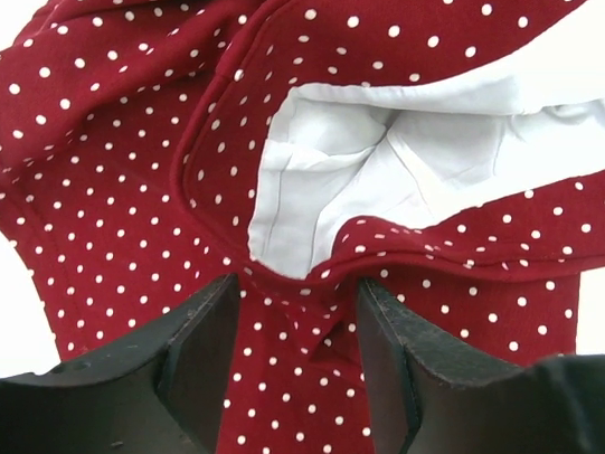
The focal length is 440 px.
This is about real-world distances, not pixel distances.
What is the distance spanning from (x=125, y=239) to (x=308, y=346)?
0.100 m

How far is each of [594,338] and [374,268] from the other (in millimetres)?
91

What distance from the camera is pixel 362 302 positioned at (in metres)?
0.125

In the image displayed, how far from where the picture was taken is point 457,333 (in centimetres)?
17.6

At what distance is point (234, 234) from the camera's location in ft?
0.582

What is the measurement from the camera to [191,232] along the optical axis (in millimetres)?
204

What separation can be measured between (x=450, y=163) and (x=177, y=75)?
4.66 inches

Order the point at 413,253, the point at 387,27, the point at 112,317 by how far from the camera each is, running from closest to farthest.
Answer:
1. the point at 387,27
2. the point at 413,253
3. the point at 112,317

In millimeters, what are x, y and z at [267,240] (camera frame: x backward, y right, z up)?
(-184, -14, -6)

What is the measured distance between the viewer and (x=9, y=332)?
0.716 ft

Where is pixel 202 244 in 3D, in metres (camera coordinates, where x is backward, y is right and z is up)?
(-0.201, -0.045, -0.008)

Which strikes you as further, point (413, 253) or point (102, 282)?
point (102, 282)

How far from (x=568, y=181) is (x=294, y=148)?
110 mm

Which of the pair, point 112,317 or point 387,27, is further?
point 112,317

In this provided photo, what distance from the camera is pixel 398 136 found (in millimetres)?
180

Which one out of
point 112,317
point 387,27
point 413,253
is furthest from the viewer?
point 112,317

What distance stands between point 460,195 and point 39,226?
0.650 feet

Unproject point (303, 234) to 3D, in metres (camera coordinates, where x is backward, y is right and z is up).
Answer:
(-0.186, 0.001, -0.003)

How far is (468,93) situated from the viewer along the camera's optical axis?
0.485ft

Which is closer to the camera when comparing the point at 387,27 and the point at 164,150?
the point at 387,27

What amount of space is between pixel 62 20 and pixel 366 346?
163 mm

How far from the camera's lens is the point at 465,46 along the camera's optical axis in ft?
0.460

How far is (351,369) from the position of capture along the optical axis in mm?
185
